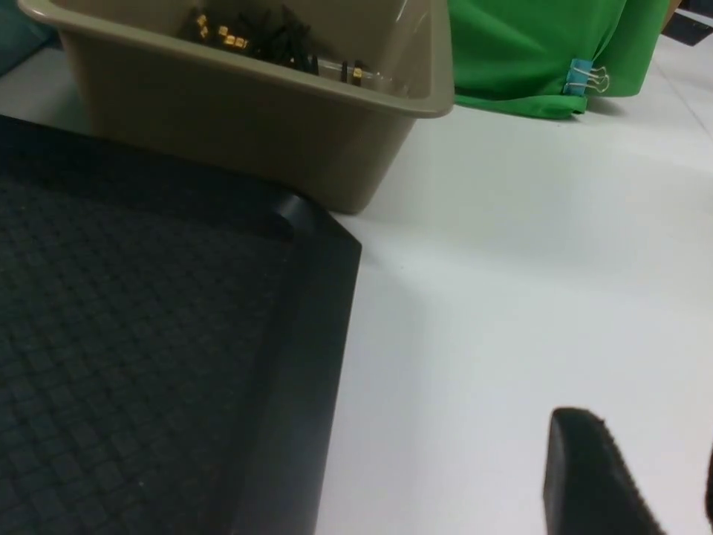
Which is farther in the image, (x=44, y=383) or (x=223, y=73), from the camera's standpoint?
(x=223, y=73)

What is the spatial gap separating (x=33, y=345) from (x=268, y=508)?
13.1 centimetres

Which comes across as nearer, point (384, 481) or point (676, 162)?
point (384, 481)

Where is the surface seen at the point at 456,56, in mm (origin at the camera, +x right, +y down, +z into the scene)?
(94, -199, 632)

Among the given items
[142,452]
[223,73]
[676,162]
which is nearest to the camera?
[142,452]

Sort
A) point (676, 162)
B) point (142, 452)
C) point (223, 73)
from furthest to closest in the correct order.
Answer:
point (676, 162)
point (223, 73)
point (142, 452)

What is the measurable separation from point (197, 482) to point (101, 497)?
3.2cm

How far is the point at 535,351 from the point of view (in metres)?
0.356

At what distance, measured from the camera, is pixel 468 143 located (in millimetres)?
561

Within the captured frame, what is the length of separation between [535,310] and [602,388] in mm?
63

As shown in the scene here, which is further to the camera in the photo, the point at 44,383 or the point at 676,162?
the point at 676,162

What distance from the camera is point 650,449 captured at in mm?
313

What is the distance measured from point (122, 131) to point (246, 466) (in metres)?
0.237

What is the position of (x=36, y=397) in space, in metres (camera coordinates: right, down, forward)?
(-0.121, 0.050, 0.269)

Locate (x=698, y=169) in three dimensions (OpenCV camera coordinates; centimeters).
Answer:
(32.5, -9.3, 62.1)

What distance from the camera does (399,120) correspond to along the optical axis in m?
0.363

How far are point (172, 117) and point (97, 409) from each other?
178mm

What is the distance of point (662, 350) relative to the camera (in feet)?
1.245

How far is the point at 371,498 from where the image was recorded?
26.3cm

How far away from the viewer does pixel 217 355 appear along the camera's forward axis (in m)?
0.304

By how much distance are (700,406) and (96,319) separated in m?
0.304

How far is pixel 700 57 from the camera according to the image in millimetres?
997

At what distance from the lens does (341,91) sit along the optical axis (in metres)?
0.346
